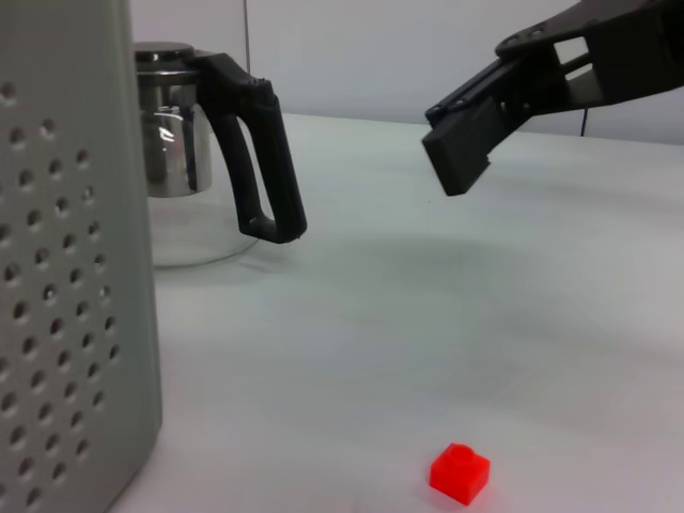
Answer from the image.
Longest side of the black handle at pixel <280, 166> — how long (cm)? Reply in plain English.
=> The longest side of the black handle at pixel <280, 166> is approximately 10.9 centimeters.
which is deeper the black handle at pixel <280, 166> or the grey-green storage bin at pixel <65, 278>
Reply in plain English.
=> Looking at the black handle at pixel <280, 166> and the grey-green storage bin at pixel <65, 278>, the one further back is the black handle.
